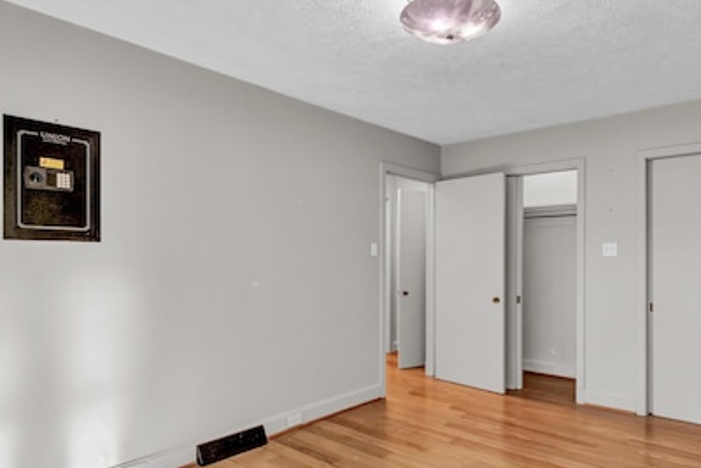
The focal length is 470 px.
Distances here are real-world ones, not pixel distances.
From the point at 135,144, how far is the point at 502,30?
6.94 feet

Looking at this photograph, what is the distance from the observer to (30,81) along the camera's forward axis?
2575mm

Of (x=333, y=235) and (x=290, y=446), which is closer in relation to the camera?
(x=290, y=446)

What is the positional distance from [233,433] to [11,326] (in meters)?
1.40

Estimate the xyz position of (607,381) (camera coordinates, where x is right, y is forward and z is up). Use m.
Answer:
(2.20, 3.64, -1.26)

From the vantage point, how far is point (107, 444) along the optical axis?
105 inches

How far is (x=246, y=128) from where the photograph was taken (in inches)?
133

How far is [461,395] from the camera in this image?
4180 millimetres

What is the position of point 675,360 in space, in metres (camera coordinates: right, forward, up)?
(2.60, 3.35, -1.01)

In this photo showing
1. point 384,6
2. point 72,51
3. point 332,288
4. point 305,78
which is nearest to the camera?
point 384,6

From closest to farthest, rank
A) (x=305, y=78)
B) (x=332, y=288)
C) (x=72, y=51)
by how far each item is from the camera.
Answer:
1. (x=72, y=51)
2. (x=305, y=78)
3. (x=332, y=288)

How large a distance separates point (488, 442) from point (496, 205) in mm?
2187

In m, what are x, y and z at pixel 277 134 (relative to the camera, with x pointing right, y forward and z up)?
(-0.49, 3.56, 0.71)

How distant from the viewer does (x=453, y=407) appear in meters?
3.84

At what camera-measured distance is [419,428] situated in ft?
11.1

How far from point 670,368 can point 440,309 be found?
214cm

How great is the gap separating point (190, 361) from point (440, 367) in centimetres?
265

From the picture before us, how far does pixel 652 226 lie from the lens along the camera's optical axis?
3523mm

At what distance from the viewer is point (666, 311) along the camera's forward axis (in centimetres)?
341

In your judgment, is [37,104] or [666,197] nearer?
[37,104]

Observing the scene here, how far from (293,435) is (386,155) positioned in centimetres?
252

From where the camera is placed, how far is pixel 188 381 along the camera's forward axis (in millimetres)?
2991

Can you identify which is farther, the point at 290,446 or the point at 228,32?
the point at 290,446
